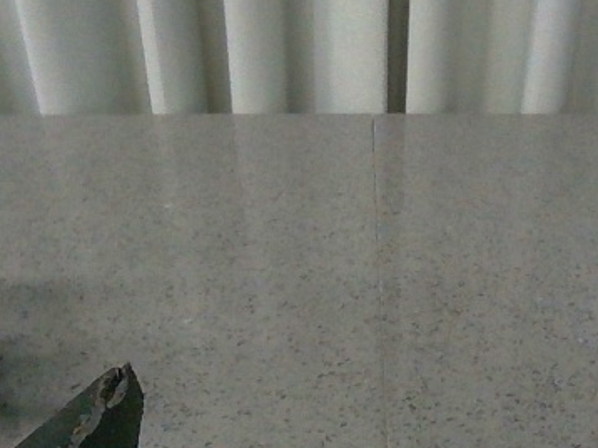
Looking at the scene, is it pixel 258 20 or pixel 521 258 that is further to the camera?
pixel 258 20

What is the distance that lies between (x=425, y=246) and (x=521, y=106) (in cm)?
31.2

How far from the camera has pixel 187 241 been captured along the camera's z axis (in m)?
0.455

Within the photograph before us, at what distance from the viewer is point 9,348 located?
0.363 metres

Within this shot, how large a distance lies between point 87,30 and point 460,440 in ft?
1.837

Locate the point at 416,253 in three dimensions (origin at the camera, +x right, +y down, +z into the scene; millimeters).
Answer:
(77, 19, 431)

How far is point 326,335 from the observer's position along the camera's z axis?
0.362m

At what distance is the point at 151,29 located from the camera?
0.653 metres

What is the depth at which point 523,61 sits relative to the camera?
0.658 meters

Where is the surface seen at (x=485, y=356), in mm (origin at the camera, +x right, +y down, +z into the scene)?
(97, 69, 340)

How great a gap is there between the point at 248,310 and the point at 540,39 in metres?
0.432

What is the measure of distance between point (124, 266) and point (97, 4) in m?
0.356

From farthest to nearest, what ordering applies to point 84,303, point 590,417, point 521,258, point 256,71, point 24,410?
1. point 256,71
2. point 521,258
3. point 84,303
4. point 24,410
5. point 590,417

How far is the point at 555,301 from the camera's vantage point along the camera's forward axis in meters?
0.380

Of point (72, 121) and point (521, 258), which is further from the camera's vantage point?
point (72, 121)

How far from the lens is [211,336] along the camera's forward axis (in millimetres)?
365

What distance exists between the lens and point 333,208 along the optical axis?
0.492 m

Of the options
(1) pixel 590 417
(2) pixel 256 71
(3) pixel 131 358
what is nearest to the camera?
(1) pixel 590 417

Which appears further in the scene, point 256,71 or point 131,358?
point 256,71

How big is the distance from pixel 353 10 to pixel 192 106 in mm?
195

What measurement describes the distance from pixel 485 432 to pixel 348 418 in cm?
6.3

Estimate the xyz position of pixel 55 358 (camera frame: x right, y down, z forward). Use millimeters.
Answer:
(-127, 71, 354)

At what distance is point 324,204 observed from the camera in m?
0.495
